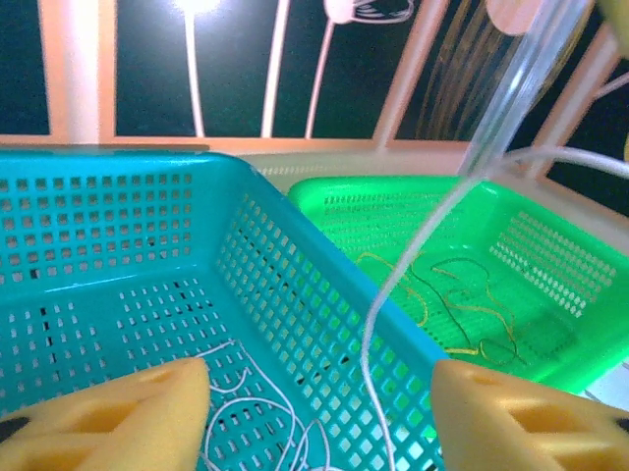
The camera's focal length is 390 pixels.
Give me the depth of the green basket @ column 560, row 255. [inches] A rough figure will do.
19 in.
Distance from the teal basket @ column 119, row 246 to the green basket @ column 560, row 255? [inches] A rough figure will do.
19 in.
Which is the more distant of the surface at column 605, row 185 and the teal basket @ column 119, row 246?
The surface at column 605, row 185.
